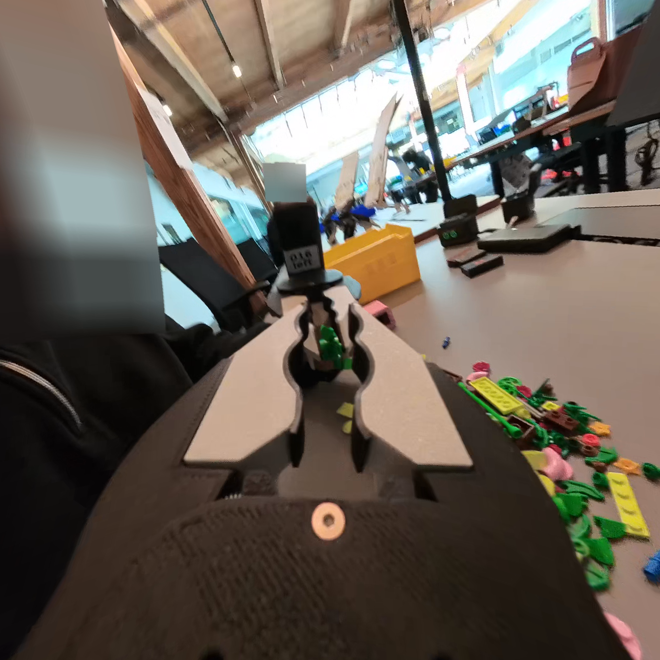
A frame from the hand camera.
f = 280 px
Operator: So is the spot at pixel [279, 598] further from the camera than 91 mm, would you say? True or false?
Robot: False
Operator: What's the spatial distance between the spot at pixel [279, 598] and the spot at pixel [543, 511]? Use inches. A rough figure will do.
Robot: About 2 in
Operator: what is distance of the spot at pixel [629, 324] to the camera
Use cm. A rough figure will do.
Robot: About 24 cm
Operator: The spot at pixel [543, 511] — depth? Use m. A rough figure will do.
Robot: About 0.06 m
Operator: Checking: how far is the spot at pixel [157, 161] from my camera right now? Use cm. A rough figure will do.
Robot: About 167 cm
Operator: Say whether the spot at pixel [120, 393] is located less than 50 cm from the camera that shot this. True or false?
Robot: True
